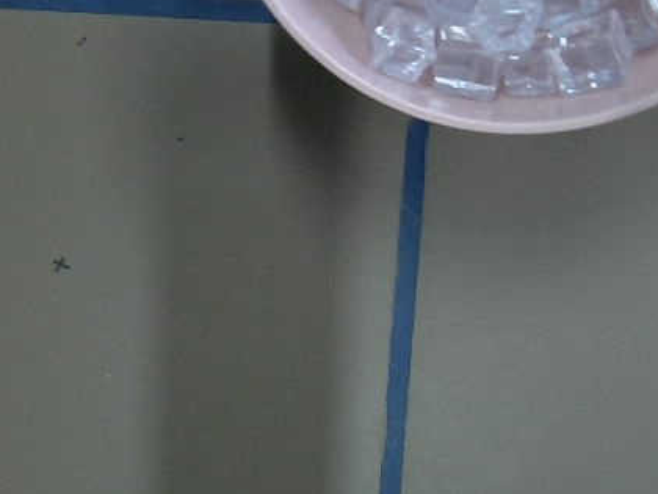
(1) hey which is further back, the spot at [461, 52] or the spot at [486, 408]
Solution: The spot at [486, 408]
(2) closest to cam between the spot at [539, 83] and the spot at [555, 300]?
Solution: The spot at [539, 83]
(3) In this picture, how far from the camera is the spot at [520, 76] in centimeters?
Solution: Approx. 26.4cm
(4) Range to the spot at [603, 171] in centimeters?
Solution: Approx. 31.8cm
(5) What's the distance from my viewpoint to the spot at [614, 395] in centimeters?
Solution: Approx. 33.3cm
